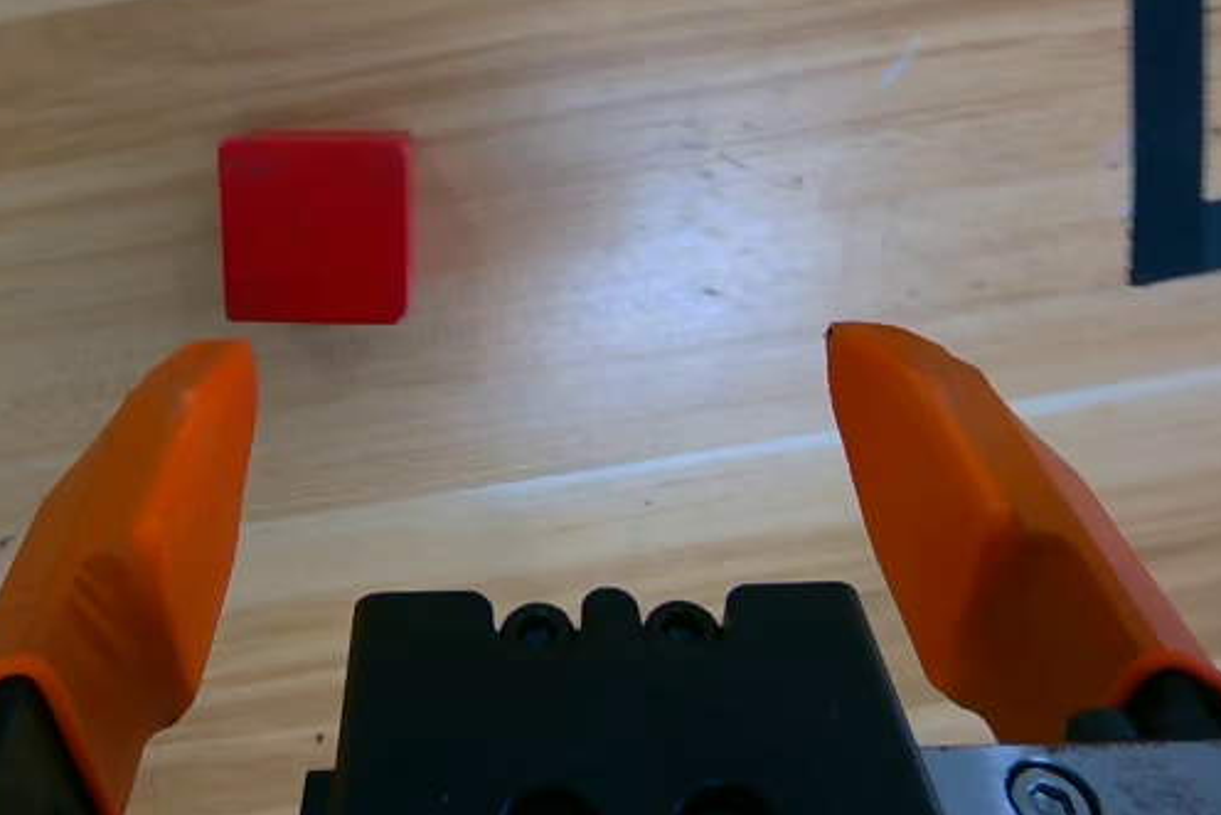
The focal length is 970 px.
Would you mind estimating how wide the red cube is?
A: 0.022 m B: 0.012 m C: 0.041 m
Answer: C: 0.041 m
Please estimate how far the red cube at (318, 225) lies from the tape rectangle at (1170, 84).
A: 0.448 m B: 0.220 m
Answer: B: 0.220 m
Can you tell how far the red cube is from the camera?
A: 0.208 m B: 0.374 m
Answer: A: 0.208 m
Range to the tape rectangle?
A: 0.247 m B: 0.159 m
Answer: A: 0.247 m
